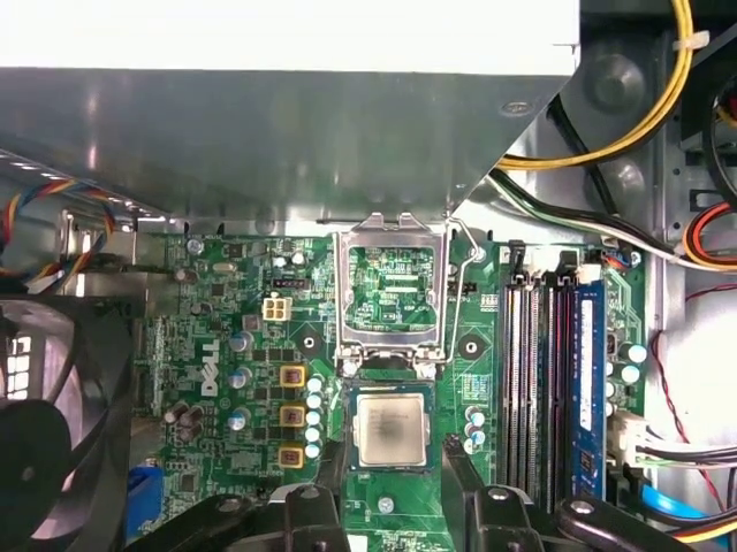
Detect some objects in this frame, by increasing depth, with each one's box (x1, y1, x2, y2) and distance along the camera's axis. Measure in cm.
- white cable connector: [673, 31, 711, 51], 14.5 cm
- black cooling fan: [0, 296, 132, 552], 14.8 cm
- yellow cable bundle: [496, 0, 693, 170], 15.7 cm
- blue cable: [640, 485, 728, 549], 18.7 cm
- blue RAM module: [569, 281, 607, 498], 18.8 cm
- multicolored wire bundle: [682, 202, 737, 270], 19.0 cm
- white cable connector: [607, 411, 648, 467], 19.0 cm
- white cable connector: [577, 263, 603, 285], 19.2 cm
- white cable connector: [525, 246, 562, 278], 19.5 cm
- multicolored wire bundle: [603, 250, 631, 270], 19.8 cm
- green motherboard: [135, 236, 644, 551], 20.4 cm
- multicolored wire bundle: [485, 168, 734, 271], 20.8 cm
- metal CPU socket bracket: [334, 213, 449, 378], 21.1 cm

